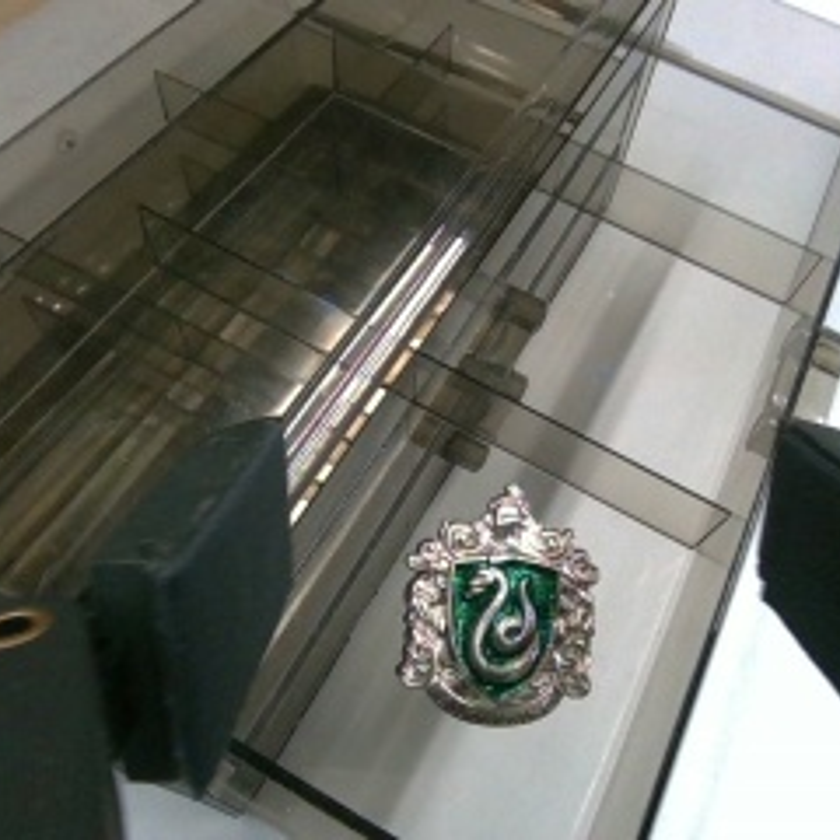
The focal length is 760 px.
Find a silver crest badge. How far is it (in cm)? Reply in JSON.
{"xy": [502, 614], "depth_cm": 12.7}
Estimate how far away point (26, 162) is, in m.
0.194
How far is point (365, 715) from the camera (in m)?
0.197
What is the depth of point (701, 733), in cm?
20.3
